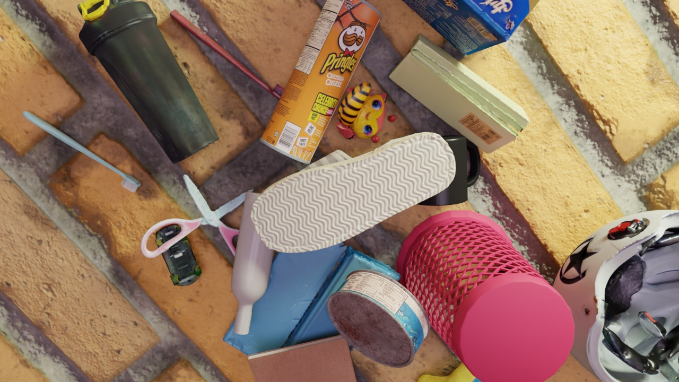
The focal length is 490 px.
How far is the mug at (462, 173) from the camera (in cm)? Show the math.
Endpoints: (463, 136), (439, 205)
True size ~ 10.2 cm
Size in the image = sqrt((463 - 439)**2 + (205 - 136)**2) = 73 px
Distance = focal length * true size / size in the image = 490 * 10.2 / 73 = 68.5 cm
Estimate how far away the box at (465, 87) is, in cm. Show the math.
Endpoints: (404, 56), (515, 139)
True size ~ 18.7 cm
Size in the image = sqrt((515 - 404)**2 + (139 - 56)**2) = 139 px
Distance = focal length * true size / size in the image = 490 * 18.7 / 139 = 65.9 cm
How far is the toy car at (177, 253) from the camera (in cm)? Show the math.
Endpoints: (166, 226), (190, 284)
True size ~ 8.9 cm
Size in the image = sqrt((190 - 166)**2 + (284 - 226)**2) = 63 px
Distance = focal length * true size / size in the image = 490 * 8.9 / 63 = 69.2 cm
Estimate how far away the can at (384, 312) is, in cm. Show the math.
Endpoints: (329, 296), (413, 358)
True size ~ 13.5 cm
Size in the image = sqrt((413 - 329)**2 + (358 - 296)**2) = 104 px
Distance = focal length * true size / size in the image = 490 * 13.5 / 104 = 63.6 cm
